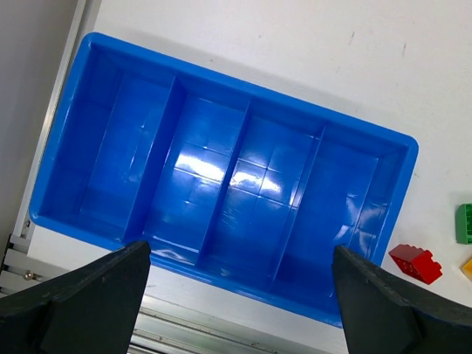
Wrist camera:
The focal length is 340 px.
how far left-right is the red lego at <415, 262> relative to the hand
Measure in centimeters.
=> right by 17.6
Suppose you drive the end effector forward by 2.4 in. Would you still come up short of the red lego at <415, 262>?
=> Yep.
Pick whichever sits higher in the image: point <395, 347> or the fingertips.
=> The fingertips.
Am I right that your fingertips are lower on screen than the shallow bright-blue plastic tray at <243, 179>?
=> Yep.
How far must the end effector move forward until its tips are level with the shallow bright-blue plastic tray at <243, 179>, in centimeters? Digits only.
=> 21.1
